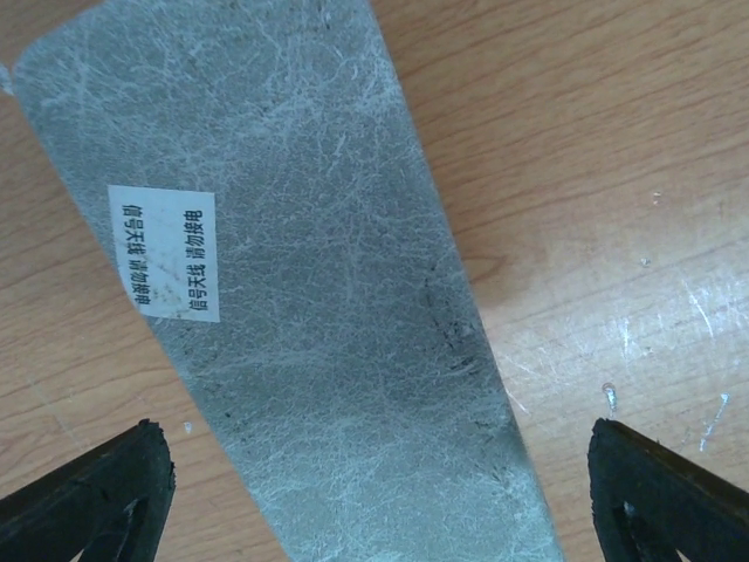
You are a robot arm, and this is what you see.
Exercise: find the lateral displacement from the fingertips to the white label located at x=165, y=227. Left 1.5 inches.
What distance is the white label located at x=165, y=227 from the camera at? 3.3 inches.
how about the white label located at x=165, y=227, up or down from the gripper's centerline in the gripper cam? Up.
